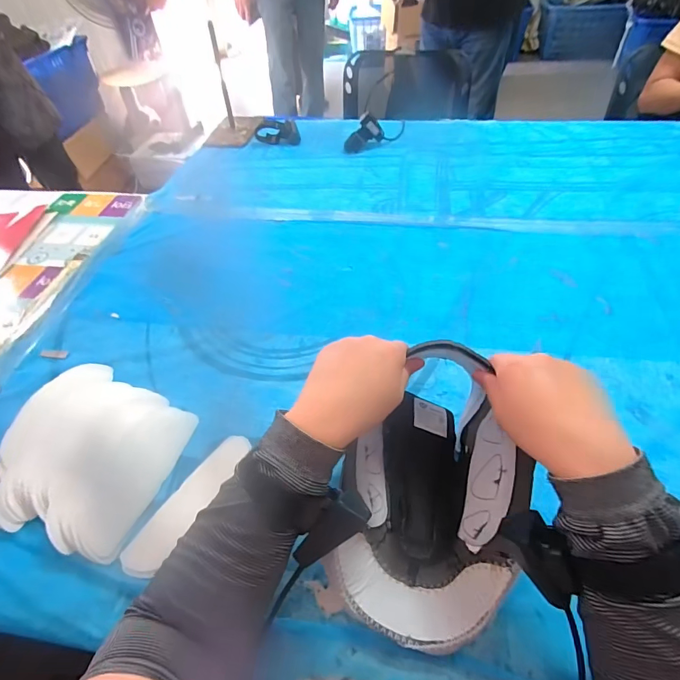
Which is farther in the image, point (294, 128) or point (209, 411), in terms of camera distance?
point (294, 128)

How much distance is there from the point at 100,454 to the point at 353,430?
1.110ft

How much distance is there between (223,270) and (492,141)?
731 millimetres

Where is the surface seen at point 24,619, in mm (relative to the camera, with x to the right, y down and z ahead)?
(-310, 275, 408)

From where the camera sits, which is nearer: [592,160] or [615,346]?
[615,346]

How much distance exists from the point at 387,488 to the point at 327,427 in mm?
144

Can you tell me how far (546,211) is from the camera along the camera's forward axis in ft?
2.681

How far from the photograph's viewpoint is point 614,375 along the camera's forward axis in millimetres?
556

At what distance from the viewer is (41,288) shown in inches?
30.72

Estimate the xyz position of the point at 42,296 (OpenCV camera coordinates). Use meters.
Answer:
(-0.550, -0.081, 0.767)

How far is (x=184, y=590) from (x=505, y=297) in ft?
1.890

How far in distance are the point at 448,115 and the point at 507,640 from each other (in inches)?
69.03

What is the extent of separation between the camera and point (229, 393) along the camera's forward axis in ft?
1.934

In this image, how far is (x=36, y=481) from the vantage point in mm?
473

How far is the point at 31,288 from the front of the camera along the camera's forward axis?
776 millimetres

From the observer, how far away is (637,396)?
1.743 feet

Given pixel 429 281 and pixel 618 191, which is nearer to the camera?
pixel 429 281

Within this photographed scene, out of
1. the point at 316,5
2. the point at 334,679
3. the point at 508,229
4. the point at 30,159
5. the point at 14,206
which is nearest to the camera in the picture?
the point at 334,679

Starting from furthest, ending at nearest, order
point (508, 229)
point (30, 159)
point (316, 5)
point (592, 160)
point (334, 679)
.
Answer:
point (316, 5) > point (30, 159) > point (592, 160) > point (508, 229) > point (334, 679)

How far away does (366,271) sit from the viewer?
0.728 metres

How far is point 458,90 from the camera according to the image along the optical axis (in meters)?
1.587

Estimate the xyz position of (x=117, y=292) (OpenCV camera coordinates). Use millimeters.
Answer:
(-407, -88, 759)

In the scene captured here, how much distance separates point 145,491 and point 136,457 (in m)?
0.043
